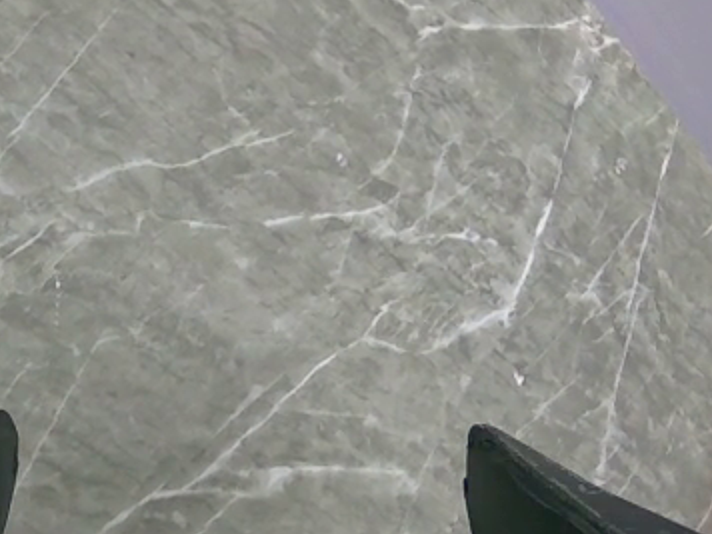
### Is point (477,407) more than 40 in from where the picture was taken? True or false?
False

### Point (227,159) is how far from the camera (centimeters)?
About 40 cm

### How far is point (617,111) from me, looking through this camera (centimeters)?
About 62 cm

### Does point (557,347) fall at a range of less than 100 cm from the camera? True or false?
True

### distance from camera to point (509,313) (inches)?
About 20 in

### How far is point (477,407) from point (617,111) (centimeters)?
About 27 cm

